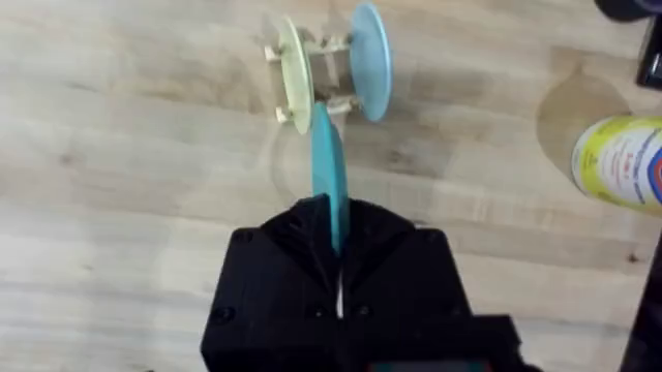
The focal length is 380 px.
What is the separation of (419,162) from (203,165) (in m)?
0.256

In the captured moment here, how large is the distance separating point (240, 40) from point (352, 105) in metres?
0.144

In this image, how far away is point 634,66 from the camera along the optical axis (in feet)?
1.517

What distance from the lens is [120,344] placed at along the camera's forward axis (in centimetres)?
46.5

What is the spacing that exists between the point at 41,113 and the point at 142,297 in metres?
0.238

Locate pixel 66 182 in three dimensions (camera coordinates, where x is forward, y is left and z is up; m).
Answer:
(0.430, 0.306, -0.002)

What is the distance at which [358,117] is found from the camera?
445 mm

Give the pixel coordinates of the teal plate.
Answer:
[328, 169]

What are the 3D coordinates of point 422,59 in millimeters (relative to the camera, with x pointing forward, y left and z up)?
(441, -101, 142)

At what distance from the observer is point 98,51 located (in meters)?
0.412

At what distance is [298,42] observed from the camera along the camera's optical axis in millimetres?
316

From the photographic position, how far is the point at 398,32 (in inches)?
17.09

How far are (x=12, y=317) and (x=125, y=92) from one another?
0.303 meters

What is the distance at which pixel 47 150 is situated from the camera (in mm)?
423

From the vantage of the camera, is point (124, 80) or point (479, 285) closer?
point (124, 80)

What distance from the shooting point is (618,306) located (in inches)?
20.21

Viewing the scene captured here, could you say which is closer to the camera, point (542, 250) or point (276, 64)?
point (276, 64)

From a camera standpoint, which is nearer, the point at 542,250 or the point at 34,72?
the point at 34,72
